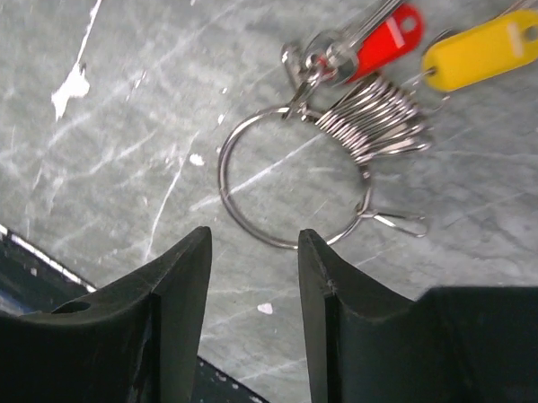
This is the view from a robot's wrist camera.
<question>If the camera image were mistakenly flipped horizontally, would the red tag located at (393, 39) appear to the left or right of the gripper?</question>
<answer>left</answer>
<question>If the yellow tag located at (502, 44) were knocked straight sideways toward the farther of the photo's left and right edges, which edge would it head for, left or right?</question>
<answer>left</answer>
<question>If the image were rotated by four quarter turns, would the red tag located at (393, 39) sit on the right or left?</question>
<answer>right</answer>
